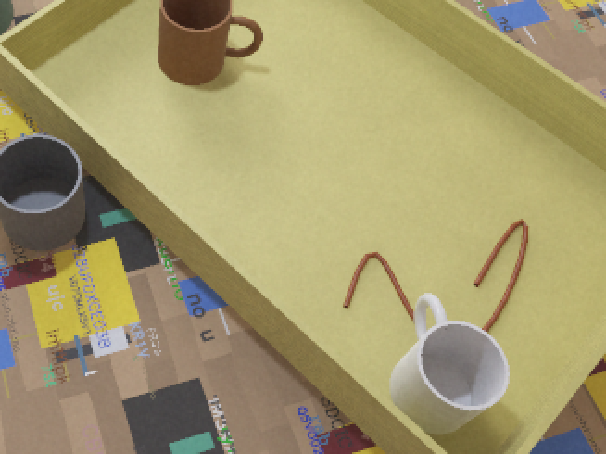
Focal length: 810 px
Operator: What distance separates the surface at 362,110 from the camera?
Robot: 89.1 centimeters
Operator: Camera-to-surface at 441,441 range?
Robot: 74.0 centimeters
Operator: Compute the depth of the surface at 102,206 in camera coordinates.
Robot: 78.2 centimeters
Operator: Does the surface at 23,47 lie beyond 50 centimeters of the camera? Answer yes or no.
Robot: yes
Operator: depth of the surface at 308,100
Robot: 88.4 centimeters
